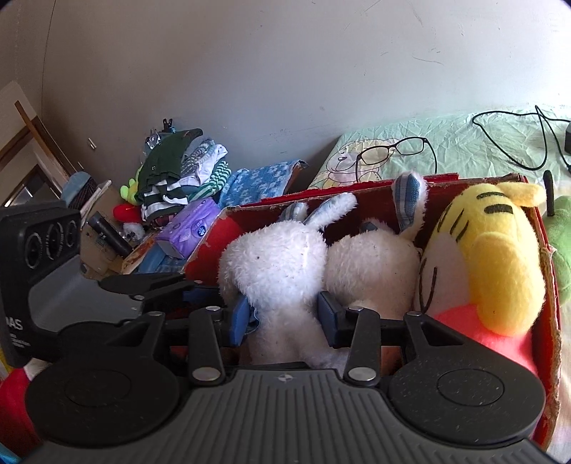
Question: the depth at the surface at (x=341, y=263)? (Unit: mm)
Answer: 149

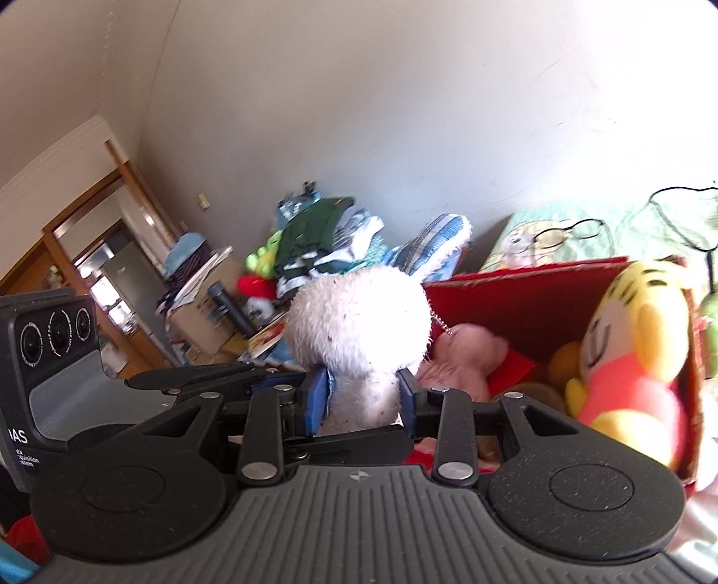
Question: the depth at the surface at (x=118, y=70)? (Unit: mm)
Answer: 1225

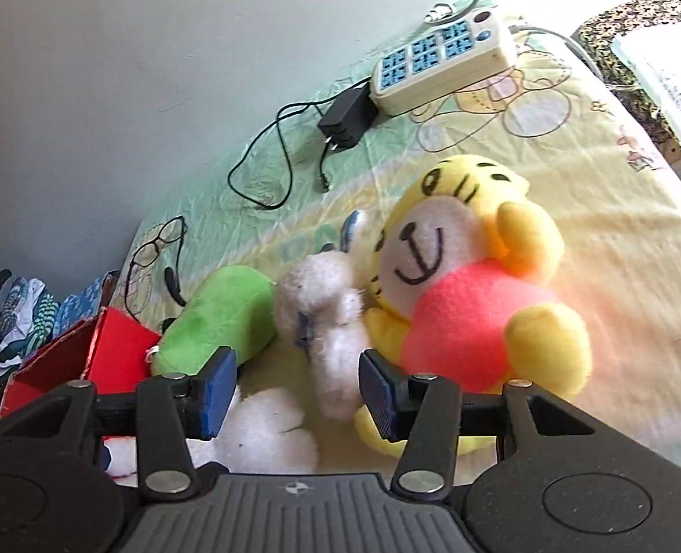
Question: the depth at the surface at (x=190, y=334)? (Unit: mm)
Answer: 338

